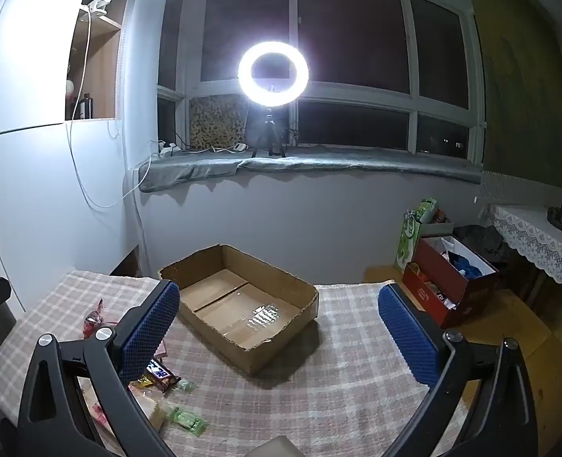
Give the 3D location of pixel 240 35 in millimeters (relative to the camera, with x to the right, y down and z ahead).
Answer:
(-261, -1259, 1187)

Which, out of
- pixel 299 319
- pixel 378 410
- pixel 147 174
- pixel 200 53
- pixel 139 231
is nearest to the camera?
pixel 378 410

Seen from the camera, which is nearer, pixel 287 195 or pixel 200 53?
pixel 287 195

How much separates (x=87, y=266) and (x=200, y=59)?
137.9 cm

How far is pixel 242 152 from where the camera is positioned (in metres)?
1.066

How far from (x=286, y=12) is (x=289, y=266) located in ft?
5.202

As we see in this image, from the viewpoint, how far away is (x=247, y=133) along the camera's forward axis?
1.348 m

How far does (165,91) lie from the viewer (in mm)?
1016

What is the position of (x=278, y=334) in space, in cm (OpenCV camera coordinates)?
(-0.3, 13.8, 29.3)

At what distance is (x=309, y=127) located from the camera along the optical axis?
145.4 centimetres

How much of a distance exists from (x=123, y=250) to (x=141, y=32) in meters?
0.923

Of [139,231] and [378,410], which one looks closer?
[378,410]

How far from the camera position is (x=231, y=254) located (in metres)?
0.508

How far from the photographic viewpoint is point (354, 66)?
1296mm

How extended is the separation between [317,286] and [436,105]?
1.750 m

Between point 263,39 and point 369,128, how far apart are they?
94.0 centimetres

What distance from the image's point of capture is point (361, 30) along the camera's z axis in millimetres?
1182

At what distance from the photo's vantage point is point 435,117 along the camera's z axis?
1.415 m

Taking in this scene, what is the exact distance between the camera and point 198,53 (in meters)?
1.193

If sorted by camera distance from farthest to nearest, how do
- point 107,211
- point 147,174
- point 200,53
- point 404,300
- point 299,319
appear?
point 200,53
point 147,174
point 107,211
point 299,319
point 404,300

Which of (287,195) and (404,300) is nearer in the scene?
(404,300)

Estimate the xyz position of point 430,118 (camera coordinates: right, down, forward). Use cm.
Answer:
(113.8, -80.8, 142.6)

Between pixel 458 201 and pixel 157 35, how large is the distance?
162.5cm
